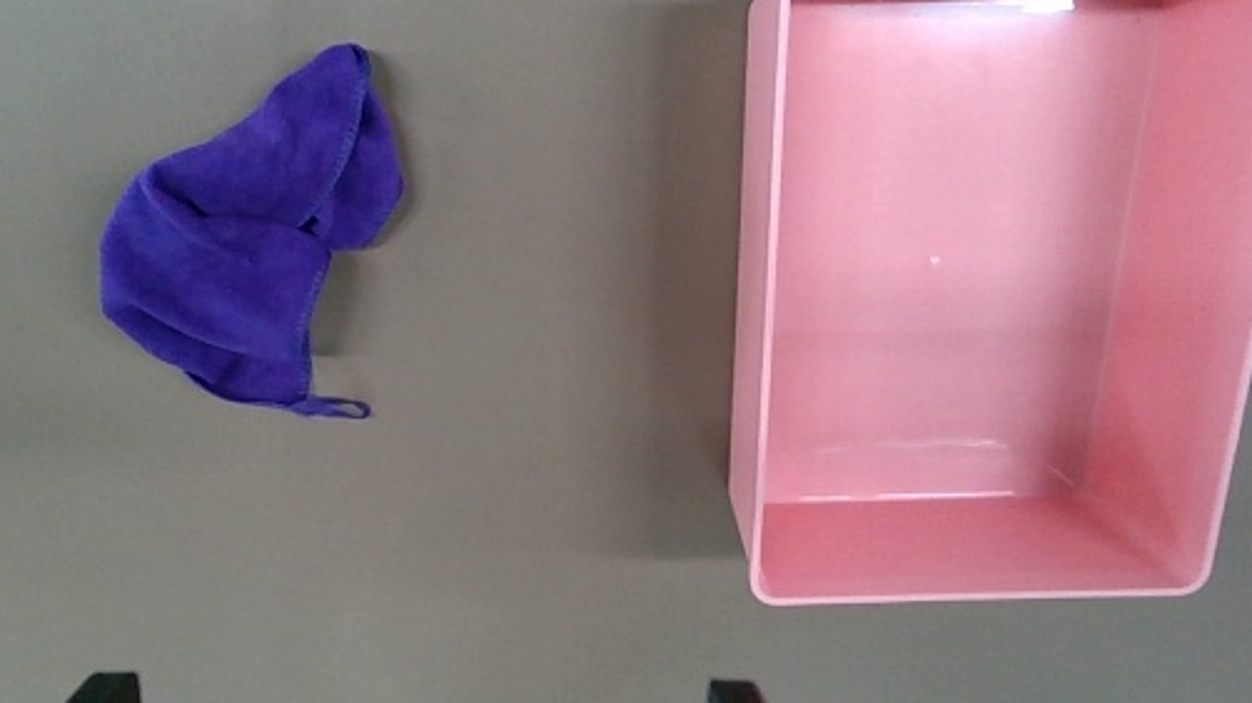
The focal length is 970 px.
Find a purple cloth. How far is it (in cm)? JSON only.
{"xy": [223, 233], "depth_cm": 50.1}
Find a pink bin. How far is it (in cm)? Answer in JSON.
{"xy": [1016, 183], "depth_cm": 54.1}
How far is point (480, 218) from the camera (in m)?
0.555
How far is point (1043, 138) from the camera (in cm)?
53.3
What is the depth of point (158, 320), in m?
0.519
